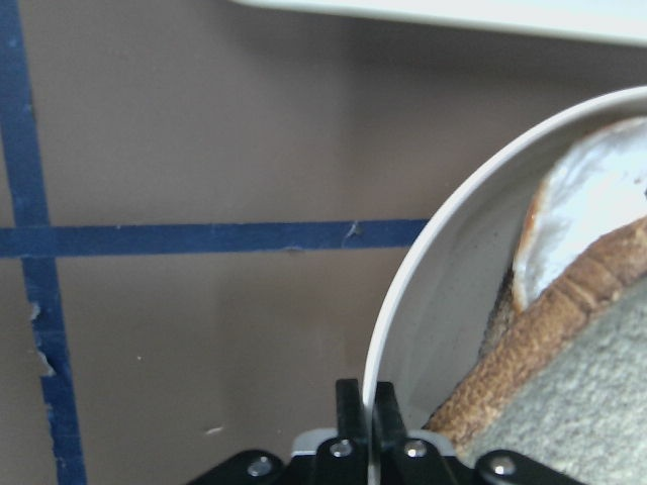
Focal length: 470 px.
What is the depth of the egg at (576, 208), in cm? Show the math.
Real size ~ 2.8 cm
Edge pixels: (549, 172), (599, 237)
Apparent size = sqrt((599 - 549)**2 + (237 - 172)**2) = 82 px
Distance = focal length * real size / apparent size = 470 * 2.8 / 82 = 16.0 cm
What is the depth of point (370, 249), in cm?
16.8
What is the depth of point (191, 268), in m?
0.16
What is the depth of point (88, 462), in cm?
17.1
